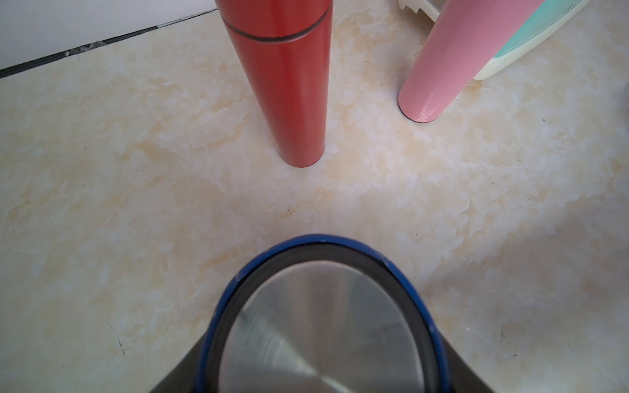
[request] What depth does the camera see the spot at pixel (183, 188) at? Tell me briefly.
[reply] It's about 28.6 centimeters away.
[request] Which is further into the scene, the spot at pixel (507, 96) or the spot at pixel (560, 264)? Tell me briefly.
[reply] The spot at pixel (507, 96) is more distant.
[request] Depth to the spot at pixel (145, 341), please. Tell me briefly.
[reply] Close to 24.7 centimeters.
[request] For this image, is the spot at pixel (229, 14) less than 20 centimeters away from the camera? Answer yes or no.
[reply] yes
[request] What depth would a depth sensor at the camera report for the spot at pixel (527, 58)? Tell me briefly.
[reply] Somewhere near 32.8 centimeters.
[request] Depth reading at the spot at pixel (164, 296)? Tell me briefly.
[reply] It's roughly 25.7 centimeters from the lens.
[request] What is the direct line distance between the spot at pixel (527, 58) and the spot at pixel (145, 341)? Tell me briefly.
[reply] I get 61.8 centimeters.
